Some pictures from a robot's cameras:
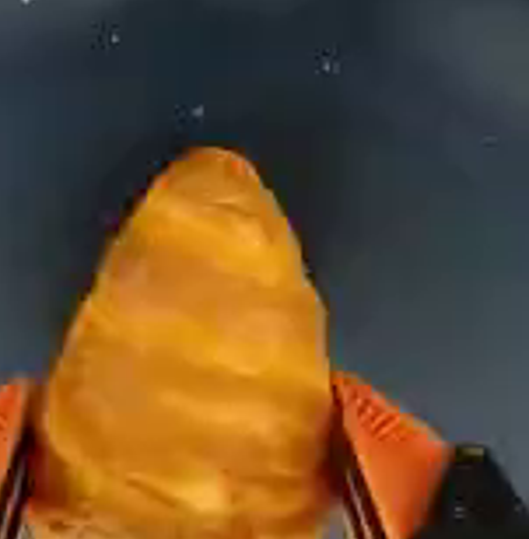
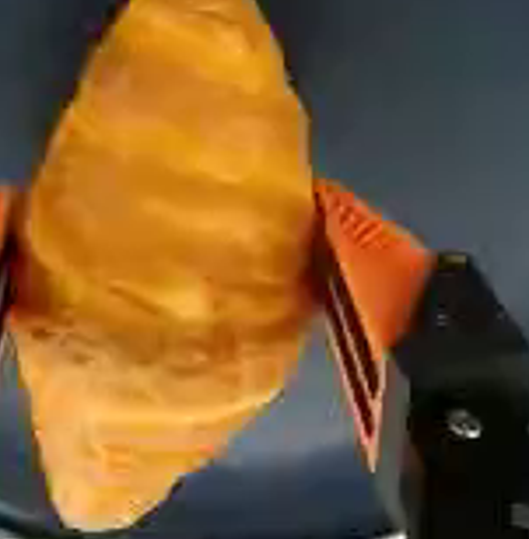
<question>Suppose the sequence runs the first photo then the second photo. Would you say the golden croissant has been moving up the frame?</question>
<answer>yes</answer>
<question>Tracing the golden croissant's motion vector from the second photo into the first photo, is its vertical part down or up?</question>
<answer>down</answer>
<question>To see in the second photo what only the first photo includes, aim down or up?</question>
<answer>up</answer>
